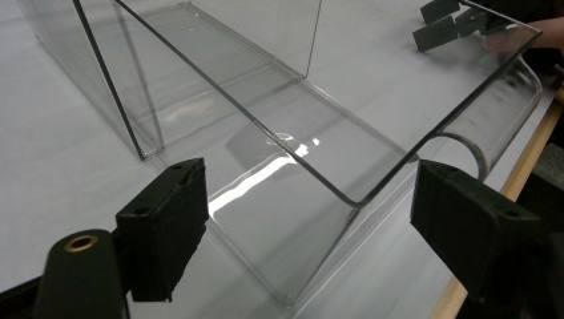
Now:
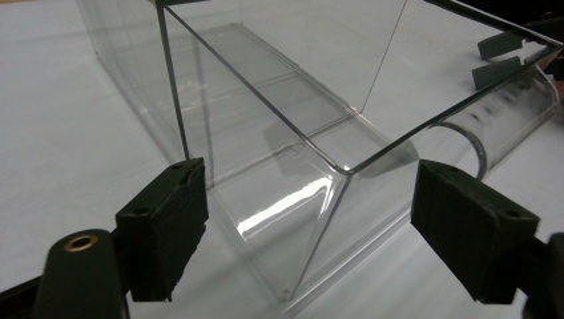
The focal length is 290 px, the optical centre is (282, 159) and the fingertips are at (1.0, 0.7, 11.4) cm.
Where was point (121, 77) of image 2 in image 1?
[63, 57]
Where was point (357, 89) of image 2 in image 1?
[302, 57]
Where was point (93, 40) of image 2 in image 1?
[32, 25]
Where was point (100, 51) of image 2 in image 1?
[40, 35]
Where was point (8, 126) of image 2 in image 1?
out of view
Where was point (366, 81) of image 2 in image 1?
[306, 45]
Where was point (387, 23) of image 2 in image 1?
out of view
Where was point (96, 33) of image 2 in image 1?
[34, 18]
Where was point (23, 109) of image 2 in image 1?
out of view
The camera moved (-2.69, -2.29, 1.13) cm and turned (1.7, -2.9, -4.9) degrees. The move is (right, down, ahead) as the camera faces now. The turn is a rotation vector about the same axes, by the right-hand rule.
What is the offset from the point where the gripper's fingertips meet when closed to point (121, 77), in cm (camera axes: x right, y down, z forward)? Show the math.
In image 1: (63, 57)
Lens distortion: small, but the point shifts too little to triangulate reliably
Depth by eye ≈ 21.9 cm
Right of the camera = (x − centre x) × depth ÷ focal length = (121 − 282) × 21.9 ÷ 290 = -12.2 cm
Down from the camera = (y − centre y) × depth ÷ focal length = (77 − 159) × 21.9 ÷ 290 = -6.2 cm
From the fingertips = (right, down, depth) − fingertips = (-12.2, -6.2, 21.9) − (1.0, 0.7, 11.4) = (-13.2, -6.9, 10.5) cm
Would closing now pinch that exact spot? no
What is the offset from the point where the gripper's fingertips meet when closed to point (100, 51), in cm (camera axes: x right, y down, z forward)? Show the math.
In image 1: (40, 35)
Lens distortion: small
Corrected for the turn = (40, 35) rotated by (-1.7, 2.9, 4.9) degrees = (77, 31)
Parallax in x = 77 − 100 = -23 px
Pixels from centre = 77 − 282 = -205 px
Depth = (focal length × move right − pixels from centre × move ahead) ÷ parallax = (290 × (-2.69) − (-205) × 1.13) ÷ (-23) = (-780.1 − (-231.65)) ÷ (-23) = -548.45 ÷ (-23) = 23.8 cm
Right of the camera ≈ -15.1 cm
Down from the camera ≈ -9.0 cm
From the fingertips = (right, down, depth) − fingertips = (-15.1, -9.0, 23.8) − (1.0, 0.7, 11.4) = (-16.1, -9.7, 12.4) cm
Would closing now pinch that exact spot? no
